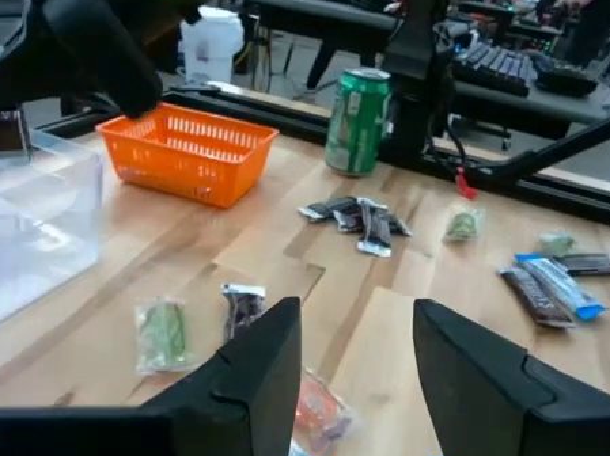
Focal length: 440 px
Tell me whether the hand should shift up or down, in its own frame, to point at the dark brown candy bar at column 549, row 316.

Down.

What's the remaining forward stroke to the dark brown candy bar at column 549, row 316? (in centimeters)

21.4 centimeters.

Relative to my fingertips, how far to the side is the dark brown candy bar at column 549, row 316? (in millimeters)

174 millimeters right.

